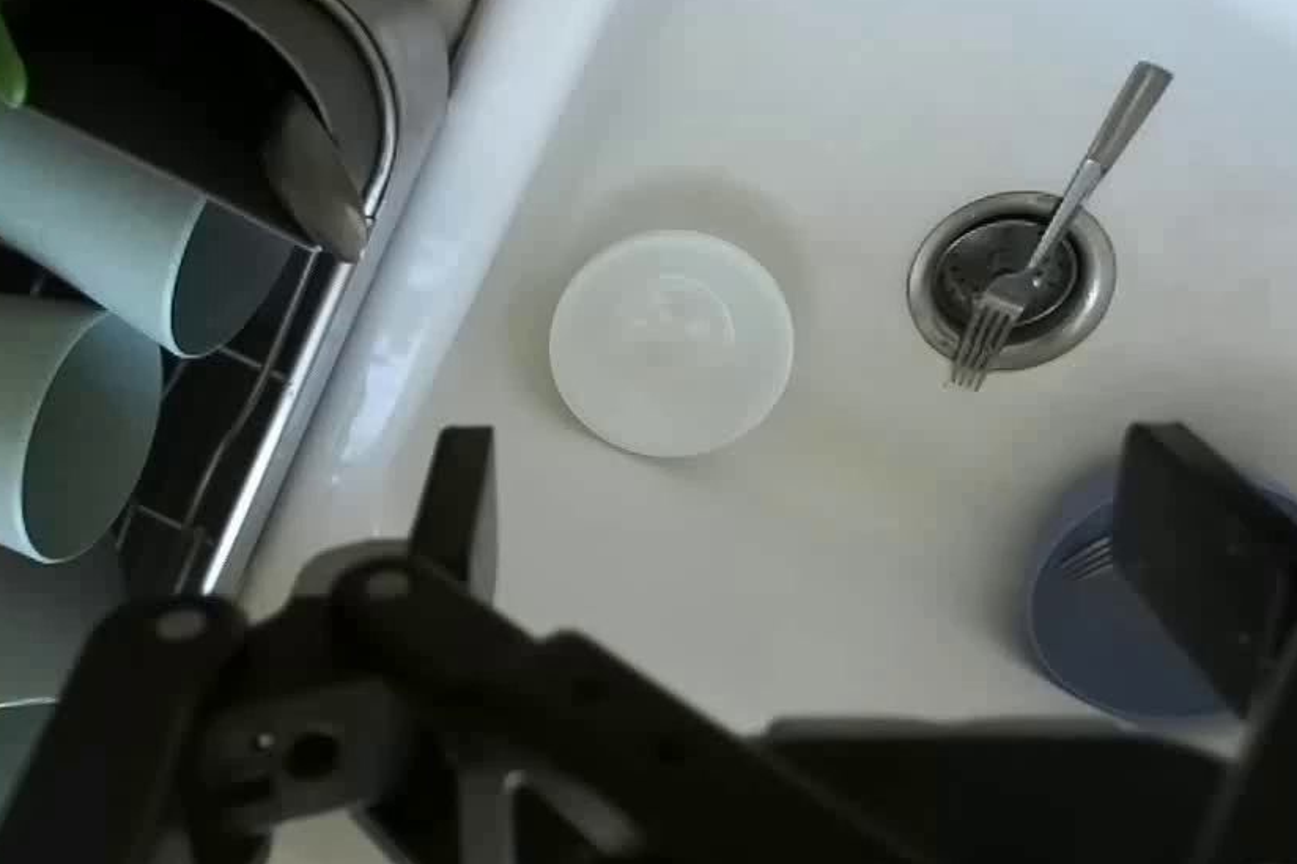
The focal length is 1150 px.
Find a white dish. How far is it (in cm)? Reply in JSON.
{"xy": [671, 343], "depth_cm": 65.4}
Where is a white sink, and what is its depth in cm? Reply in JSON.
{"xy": [835, 126], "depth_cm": 62.7}
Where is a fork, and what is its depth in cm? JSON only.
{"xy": [1056, 219], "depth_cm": 64.0}
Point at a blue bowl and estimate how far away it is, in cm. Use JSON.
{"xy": [1086, 628], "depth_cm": 68.8}
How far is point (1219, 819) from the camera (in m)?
0.076
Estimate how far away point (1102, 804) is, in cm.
8.8
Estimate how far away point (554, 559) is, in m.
0.735
